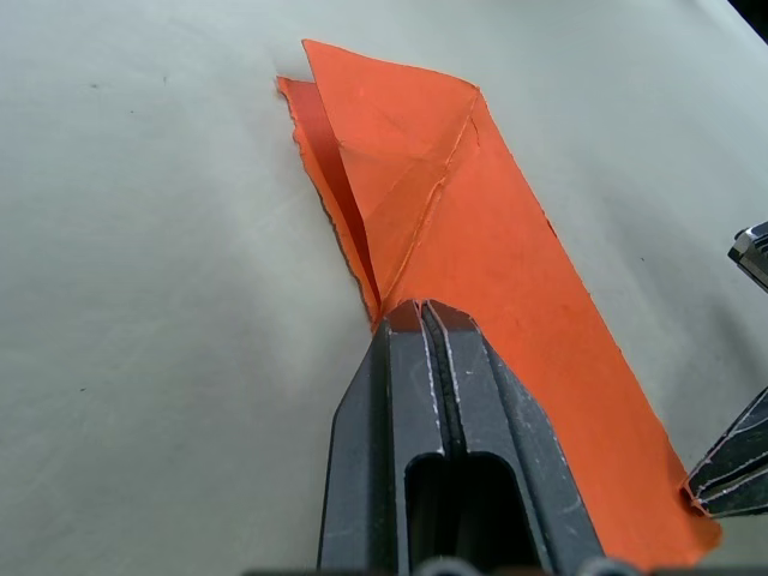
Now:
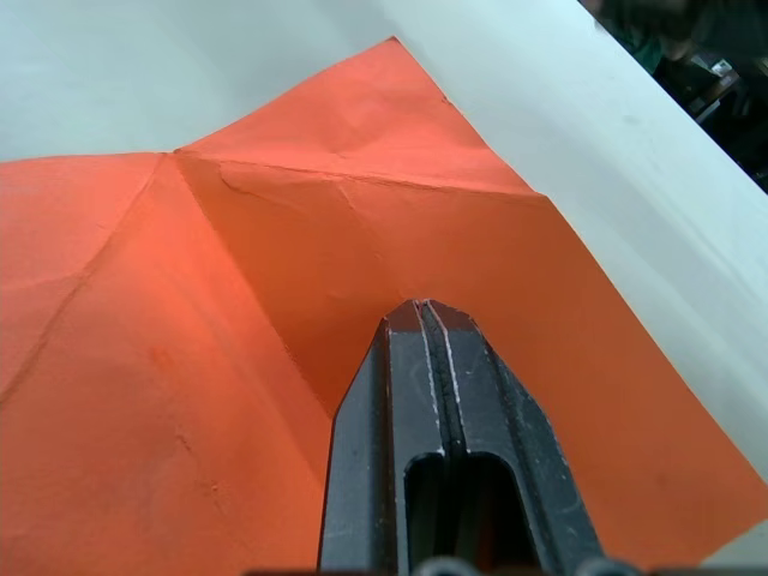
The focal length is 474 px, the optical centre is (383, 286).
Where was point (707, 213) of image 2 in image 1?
out of view
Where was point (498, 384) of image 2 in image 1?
on the gripper
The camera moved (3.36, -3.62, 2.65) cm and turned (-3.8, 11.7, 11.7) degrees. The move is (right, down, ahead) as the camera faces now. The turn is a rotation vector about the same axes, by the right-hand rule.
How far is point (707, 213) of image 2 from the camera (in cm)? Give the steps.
Match in image 1: out of view, so can't triangulate
Depth: about 36.6 cm
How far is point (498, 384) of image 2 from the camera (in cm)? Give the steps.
Match in image 1: it moves with the camera, so can't triangulate
Depth: about 6.7 cm
